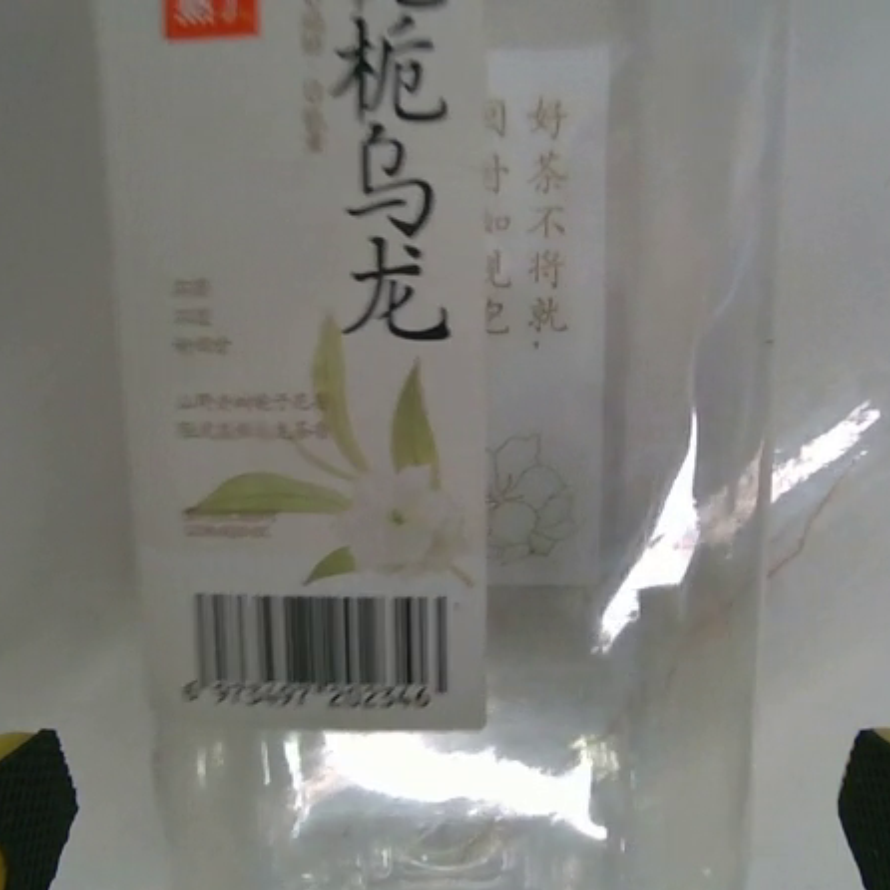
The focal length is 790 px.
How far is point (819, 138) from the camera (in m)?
0.116
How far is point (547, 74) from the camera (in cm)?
11.3
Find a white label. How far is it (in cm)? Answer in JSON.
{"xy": [545, 108], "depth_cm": 11.4}
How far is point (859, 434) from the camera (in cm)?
12.2
